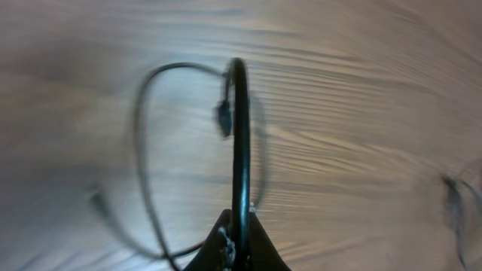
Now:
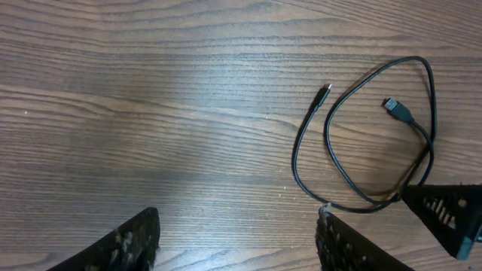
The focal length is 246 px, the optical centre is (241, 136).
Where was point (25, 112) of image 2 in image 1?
out of view
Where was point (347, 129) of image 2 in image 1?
[303, 136]
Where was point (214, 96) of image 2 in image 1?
[182, 96]
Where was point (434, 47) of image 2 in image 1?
[376, 69]
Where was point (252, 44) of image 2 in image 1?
[223, 48]
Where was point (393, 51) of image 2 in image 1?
[345, 69]
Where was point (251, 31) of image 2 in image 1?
[223, 36]
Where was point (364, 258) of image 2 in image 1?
on the gripper
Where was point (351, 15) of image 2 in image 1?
[313, 33]
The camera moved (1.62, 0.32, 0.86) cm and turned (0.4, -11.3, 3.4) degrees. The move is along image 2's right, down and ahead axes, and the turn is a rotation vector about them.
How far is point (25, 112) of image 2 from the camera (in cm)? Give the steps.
Same point in image 1: out of view, so can't triangulate
Depth ≈ 22.3 cm
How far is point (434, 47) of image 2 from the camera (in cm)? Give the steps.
Same point in image 1: (376, 69)
Lens distortion: small
Without the rotation = (376, 69) rotated by (-0.4, 11.3, -3.4) degrees = (442, 51)
Parallax in x = 442 - 434 = 8 px, too small to triangulate
Depth ≈ 31.7 cm
